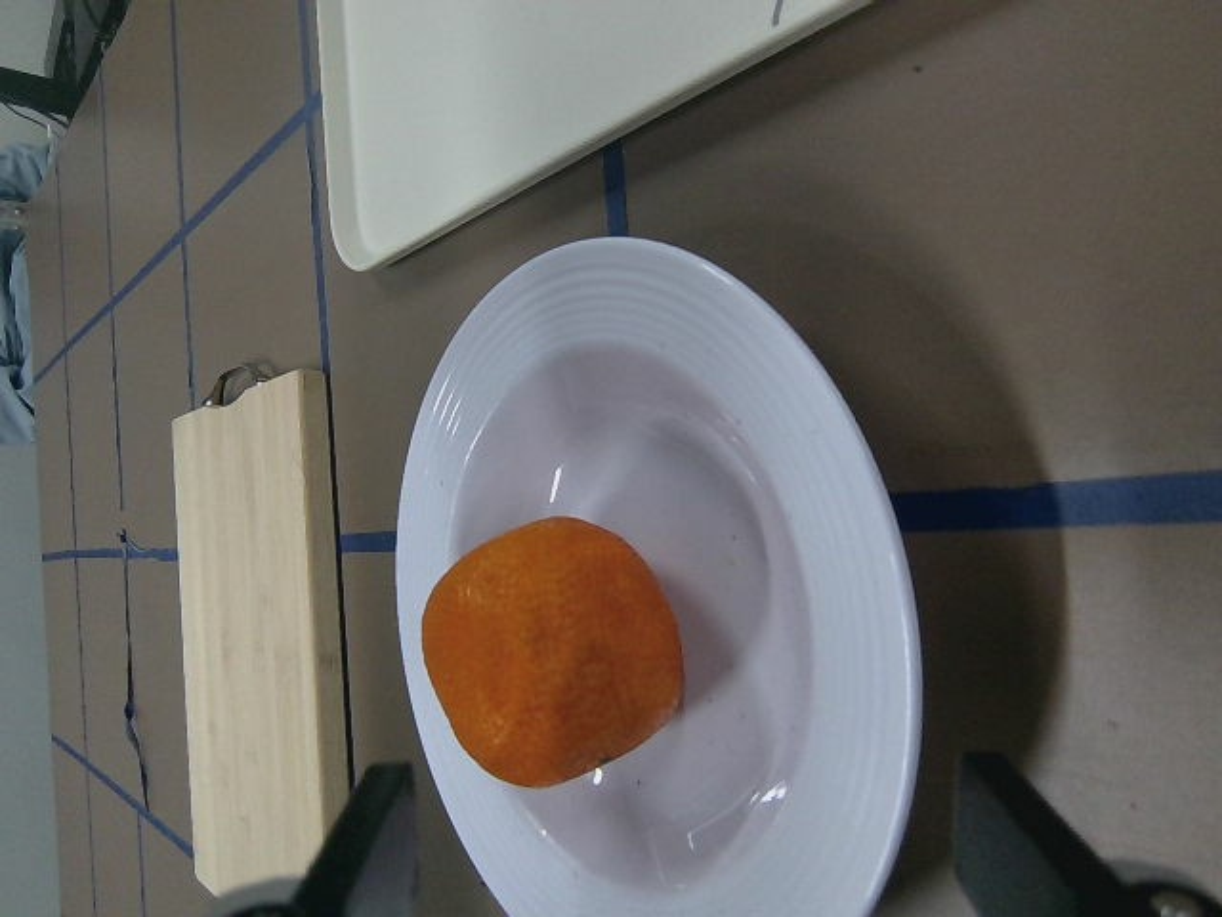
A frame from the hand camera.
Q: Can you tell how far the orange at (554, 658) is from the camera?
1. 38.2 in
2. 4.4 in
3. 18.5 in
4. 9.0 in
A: 4
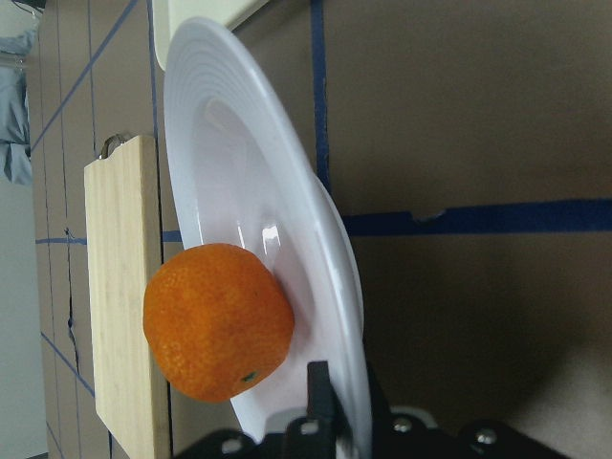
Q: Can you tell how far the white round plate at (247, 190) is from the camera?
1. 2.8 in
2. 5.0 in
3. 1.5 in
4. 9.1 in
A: 4
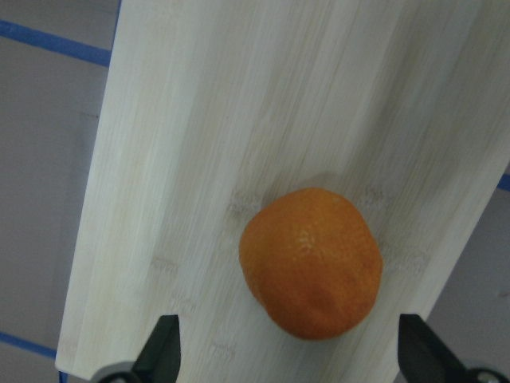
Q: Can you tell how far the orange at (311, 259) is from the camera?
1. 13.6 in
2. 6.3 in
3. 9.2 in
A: 2
